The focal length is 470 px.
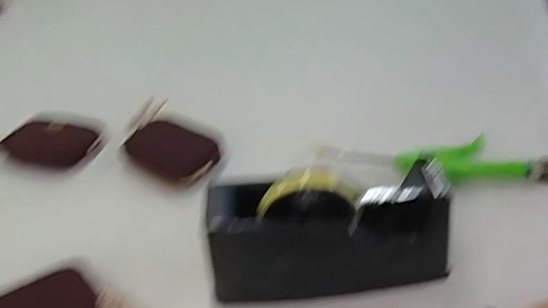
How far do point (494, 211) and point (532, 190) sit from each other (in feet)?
0.195

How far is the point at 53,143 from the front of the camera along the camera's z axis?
1.869ft

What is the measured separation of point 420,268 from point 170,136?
314 millimetres

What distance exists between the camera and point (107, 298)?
1.334 ft

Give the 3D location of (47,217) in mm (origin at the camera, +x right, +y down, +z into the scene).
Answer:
(-248, 70, 524)

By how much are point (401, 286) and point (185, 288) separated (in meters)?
0.190

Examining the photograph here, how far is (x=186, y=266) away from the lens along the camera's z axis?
44.0 cm

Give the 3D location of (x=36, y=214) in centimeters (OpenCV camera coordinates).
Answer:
(-26.2, 6.7, 52.8)

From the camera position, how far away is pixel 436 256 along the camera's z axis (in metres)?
0.390

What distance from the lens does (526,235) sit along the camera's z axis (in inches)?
16.99

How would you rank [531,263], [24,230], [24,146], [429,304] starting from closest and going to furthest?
[429,304] < [531,263] < [24,230] < [24,146]

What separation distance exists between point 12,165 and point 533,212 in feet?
1.872

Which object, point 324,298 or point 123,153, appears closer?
point 324,298

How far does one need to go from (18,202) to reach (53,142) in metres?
0.078

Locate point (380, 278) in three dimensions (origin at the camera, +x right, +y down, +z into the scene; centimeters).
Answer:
(9.1, 10.6, 40.0)

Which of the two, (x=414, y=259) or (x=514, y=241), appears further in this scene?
(x=514, y=241)

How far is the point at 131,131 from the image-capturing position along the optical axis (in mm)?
566

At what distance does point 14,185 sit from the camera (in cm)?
54.9

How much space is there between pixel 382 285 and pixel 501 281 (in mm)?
130

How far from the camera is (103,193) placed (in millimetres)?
525

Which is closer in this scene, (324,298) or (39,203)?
(324,298)

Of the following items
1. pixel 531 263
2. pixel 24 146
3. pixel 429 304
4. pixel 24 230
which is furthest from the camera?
pixel 24 146

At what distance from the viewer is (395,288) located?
40.0 centimetres
